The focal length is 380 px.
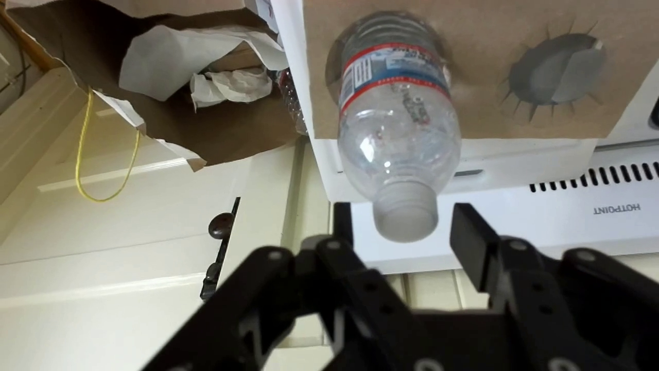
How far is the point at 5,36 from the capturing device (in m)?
1.316

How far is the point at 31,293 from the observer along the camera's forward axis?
81.2 cm

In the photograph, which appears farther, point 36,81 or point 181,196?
point 36,81

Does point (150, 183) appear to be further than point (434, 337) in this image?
Yes

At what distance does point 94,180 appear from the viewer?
3.436 feet

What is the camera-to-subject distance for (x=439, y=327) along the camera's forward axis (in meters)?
0.090

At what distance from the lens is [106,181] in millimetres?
1029

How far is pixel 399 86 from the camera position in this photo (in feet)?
0.587

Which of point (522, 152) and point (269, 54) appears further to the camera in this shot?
point (269, 54)

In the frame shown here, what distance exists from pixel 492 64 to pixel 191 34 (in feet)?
1.329

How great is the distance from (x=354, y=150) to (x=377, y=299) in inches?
3.86

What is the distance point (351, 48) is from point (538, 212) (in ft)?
1.059

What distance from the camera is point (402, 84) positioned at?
0.590ft

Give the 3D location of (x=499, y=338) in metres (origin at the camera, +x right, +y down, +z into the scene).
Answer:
(0.039, 0.035, 0.088)

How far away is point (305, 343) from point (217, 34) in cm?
40.9

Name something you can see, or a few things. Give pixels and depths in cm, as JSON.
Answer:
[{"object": "bottle", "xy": [402, 128], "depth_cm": 16.9}, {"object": "box", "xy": [483, 98], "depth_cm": 25.5}]

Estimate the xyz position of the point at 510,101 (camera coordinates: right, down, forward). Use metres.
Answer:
(0.120, -0.058, 0.256)

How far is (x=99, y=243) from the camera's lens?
2.813 ft
